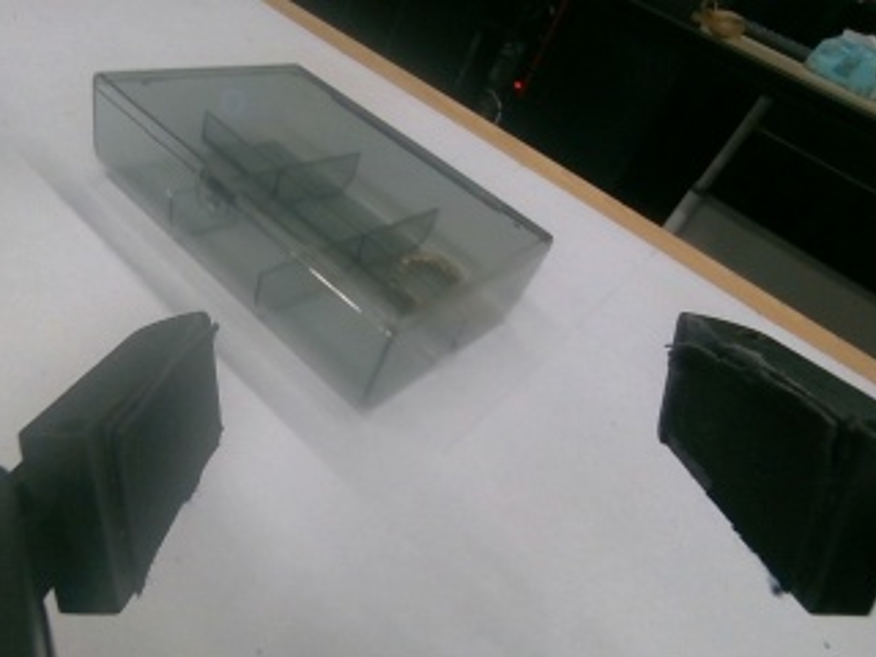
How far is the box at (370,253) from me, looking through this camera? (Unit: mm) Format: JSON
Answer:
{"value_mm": 284}
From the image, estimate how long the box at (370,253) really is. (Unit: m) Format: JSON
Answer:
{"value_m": 0.199}
